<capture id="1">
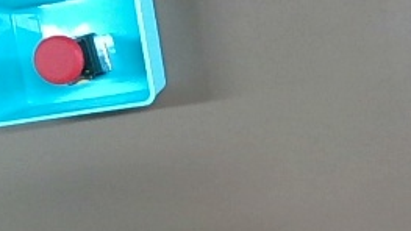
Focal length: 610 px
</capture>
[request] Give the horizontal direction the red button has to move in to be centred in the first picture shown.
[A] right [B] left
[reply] [A] right
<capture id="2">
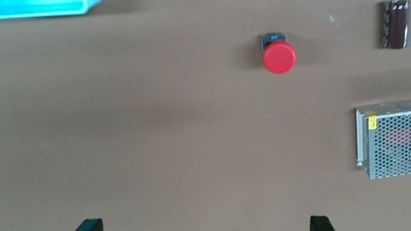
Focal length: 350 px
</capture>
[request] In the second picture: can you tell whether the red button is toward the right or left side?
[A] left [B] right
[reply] [B] right
